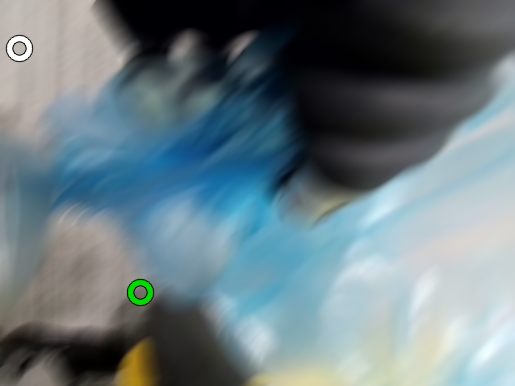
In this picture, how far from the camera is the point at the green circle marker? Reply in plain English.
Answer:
Estimated at 21.8 inches.
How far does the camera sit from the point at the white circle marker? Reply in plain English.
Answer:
It's roughly 17.9 inches from the lens.
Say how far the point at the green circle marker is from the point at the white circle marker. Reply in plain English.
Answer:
~18.8 inches
